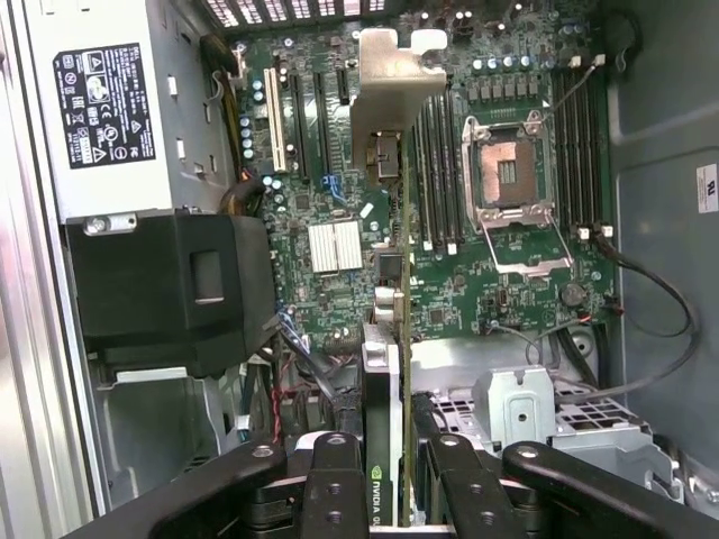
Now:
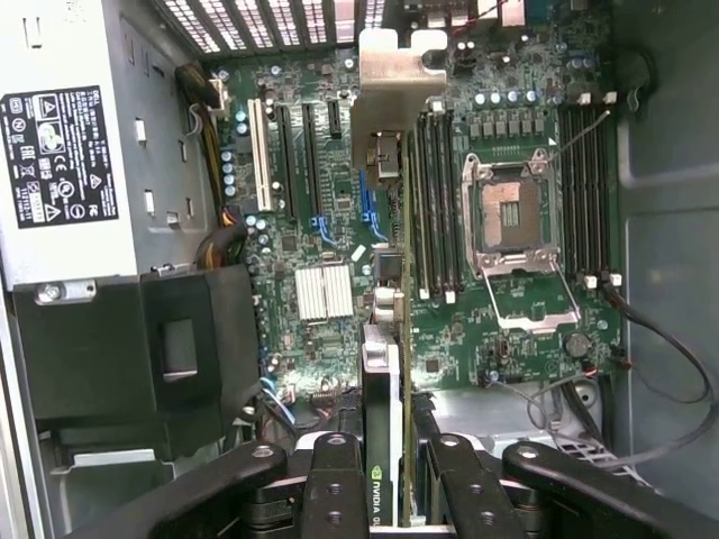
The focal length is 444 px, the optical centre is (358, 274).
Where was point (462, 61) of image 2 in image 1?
[460, 29]
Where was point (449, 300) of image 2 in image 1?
[451, 251]
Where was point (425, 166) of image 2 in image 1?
[427, 129]
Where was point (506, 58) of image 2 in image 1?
[501, 26]
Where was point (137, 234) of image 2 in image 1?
[171, 173]
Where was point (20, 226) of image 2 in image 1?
[72, 167]
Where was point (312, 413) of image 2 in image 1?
[325, 362]
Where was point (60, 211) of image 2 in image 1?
[105, 153]
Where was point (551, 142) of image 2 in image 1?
[544, 103]
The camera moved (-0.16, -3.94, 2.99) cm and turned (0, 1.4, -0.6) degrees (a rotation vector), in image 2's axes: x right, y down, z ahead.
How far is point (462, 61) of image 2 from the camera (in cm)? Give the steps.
In image 1: (460, 29)
Lens distortion: small
Without the rotation = (460, 29) rotated by (0, -1.4, 0.6) degrees = (451, 31)
Shift in y = 31 − 61 = -30 px
Pixels from centre = 31 − 274 = -243 px
Depth = (focal length × move down − pixels from centre × move ahead) ÷ shift = (444 × (-3.94) − (-243) × 2.99) ÷ (-30) = (-1749.36 − (-726.57)) ÷ (-30) = -1022.79 ÷ (-30) = 34.1 cm
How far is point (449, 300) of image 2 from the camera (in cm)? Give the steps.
In image 1: (451, 251)
Lens distortion: small
Without the rotation = (451, 251) rotated by (0, -1.4, 0.6) degrees = (440, 252)
Shift in y = 252 − 300 = -48 px
Pixels from centre = 252 − 274 = -22 px
Depth = (focal length × move down − pixels from centre × move ahead) ÷ shift = (444 × (-3.94) − (-22) × 2.99) ÷ (-48) = (-1749.36 − (-65.78)) ÷ (-48) = -1683.58 ÷ (-48) = 35.1 cm
